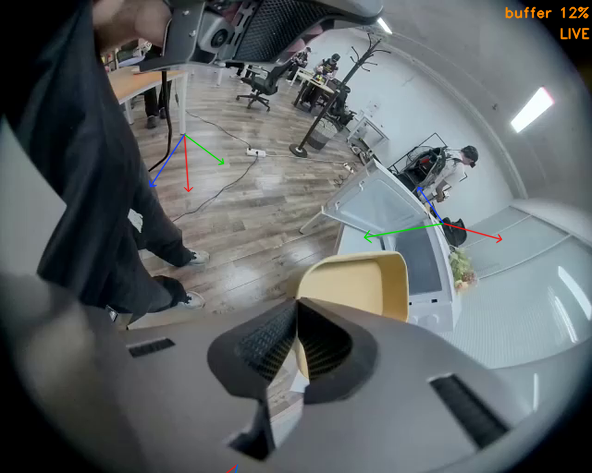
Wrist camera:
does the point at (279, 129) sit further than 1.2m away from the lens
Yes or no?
Yes.

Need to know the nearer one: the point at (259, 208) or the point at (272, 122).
Going with the point at (259, 208).

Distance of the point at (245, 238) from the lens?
Roughly 1.18m.

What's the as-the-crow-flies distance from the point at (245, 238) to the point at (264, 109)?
Roughly 2.61m.

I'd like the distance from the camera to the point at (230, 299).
Estimated at 0.94m.

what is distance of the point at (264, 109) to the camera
Looks like 2.14m.

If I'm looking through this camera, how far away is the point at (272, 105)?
I'd say 2.36m.

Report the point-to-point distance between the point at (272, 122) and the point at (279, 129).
About 0.21m, straight-line.

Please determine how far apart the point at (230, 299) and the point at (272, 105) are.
They're about 3.55m apart.

